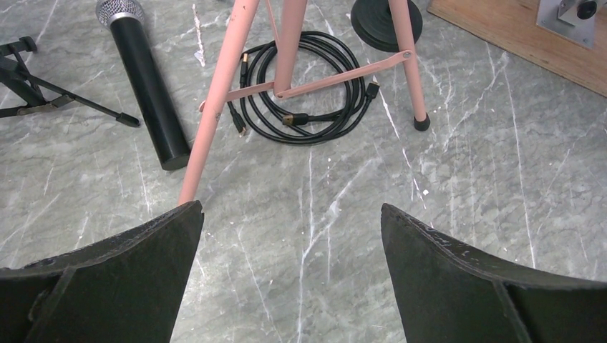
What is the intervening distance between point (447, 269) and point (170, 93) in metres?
0.38

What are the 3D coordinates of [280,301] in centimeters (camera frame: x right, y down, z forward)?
(-2.3, 13.3, 32.0)

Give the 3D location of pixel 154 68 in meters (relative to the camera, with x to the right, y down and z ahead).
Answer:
(-0.170, -0.121, 0.353)

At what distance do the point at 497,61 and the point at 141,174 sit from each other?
532mm

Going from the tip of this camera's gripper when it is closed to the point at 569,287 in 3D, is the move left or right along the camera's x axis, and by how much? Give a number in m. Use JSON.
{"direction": "right", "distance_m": 0.045}

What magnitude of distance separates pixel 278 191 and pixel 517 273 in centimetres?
29.9

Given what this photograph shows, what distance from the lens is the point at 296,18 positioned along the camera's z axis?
0.26 m

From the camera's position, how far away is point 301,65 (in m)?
0.42

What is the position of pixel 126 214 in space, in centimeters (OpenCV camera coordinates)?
(-18.7, 4.3, 32.5)

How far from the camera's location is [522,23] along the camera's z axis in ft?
1.63

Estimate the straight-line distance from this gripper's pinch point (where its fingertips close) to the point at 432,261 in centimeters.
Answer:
7.4

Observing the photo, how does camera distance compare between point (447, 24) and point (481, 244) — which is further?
point (447, 24)

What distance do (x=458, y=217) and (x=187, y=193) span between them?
317mm

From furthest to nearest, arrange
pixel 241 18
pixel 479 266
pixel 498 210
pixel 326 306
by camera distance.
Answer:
1. pixel 498 210
2. pixel 326 306
3. pixel 241 18
4. pixel 479 266

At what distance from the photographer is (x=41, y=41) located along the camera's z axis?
1.227 ft

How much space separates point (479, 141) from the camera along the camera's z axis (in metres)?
0.42

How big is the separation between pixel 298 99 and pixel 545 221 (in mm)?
359

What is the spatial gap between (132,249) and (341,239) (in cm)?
28.3

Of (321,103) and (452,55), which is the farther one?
(452,55)

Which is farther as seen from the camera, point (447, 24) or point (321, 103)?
point (447, 24)

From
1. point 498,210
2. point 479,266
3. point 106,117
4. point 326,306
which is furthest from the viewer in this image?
point 498,210

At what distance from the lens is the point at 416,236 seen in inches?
4.01

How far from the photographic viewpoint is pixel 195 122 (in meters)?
0.37

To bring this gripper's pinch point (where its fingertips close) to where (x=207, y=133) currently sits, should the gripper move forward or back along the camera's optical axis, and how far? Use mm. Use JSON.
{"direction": "forward", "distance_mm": 89}

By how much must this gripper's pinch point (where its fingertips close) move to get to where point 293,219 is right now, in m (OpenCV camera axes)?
(-0.005, 0.035, 0.200)

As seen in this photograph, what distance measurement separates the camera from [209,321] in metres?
0.30

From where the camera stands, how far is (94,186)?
32.9 cm
